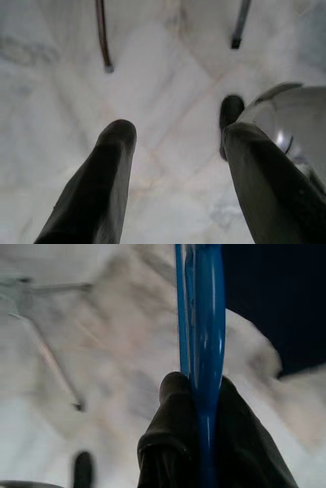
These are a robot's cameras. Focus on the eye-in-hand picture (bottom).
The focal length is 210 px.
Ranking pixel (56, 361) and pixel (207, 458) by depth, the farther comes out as pixel (56, 361).
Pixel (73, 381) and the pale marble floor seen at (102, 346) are 16 cm apart.
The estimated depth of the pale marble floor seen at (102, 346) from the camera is 76 cm.
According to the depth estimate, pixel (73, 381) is 73 cm from the camera.
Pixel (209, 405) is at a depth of 6 cm.
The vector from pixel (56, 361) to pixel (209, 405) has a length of 80 cm.
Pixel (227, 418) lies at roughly 6 cm from the camera.
